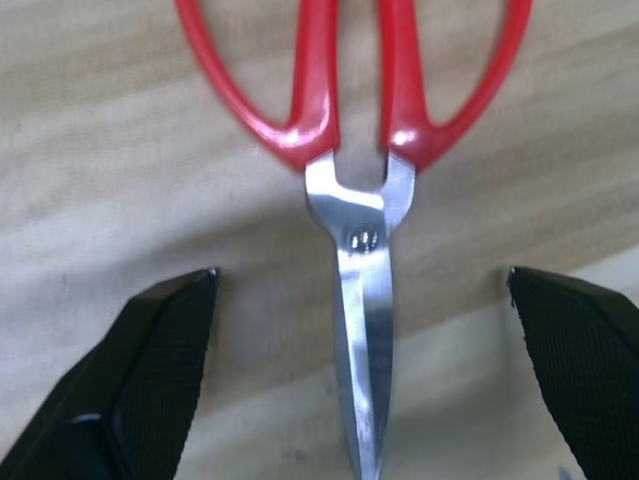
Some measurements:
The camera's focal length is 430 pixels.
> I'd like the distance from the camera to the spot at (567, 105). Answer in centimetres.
10.9cm.
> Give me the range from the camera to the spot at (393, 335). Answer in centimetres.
10.4cm.
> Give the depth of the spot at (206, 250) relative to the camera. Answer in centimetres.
10.3cm.
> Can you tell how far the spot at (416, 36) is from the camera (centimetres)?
9.8cm.
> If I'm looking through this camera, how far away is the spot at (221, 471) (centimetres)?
10.7cm.
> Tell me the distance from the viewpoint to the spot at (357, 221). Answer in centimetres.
10.1cm.
